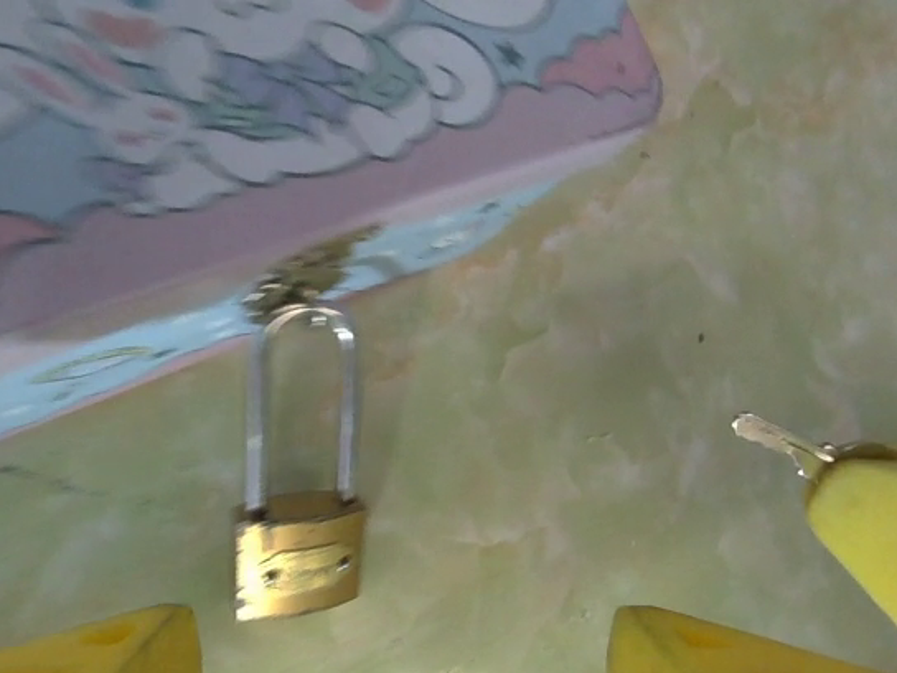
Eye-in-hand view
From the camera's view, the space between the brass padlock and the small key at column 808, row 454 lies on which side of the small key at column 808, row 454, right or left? left
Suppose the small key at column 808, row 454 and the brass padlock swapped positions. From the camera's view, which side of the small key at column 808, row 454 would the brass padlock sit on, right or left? right
